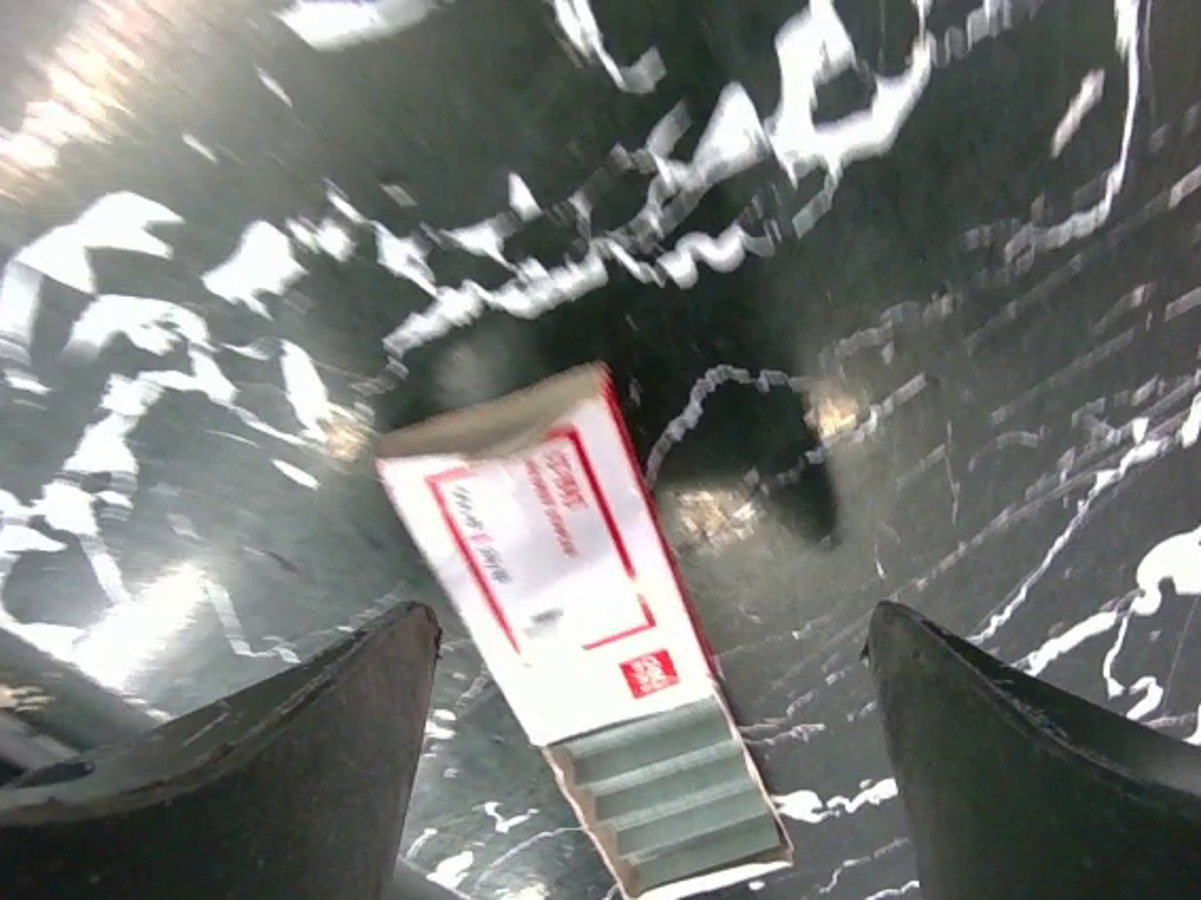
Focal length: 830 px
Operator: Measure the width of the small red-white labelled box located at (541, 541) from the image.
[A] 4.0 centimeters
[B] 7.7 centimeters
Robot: A
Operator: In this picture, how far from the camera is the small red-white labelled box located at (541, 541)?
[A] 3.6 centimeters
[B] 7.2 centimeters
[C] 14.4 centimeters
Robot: C
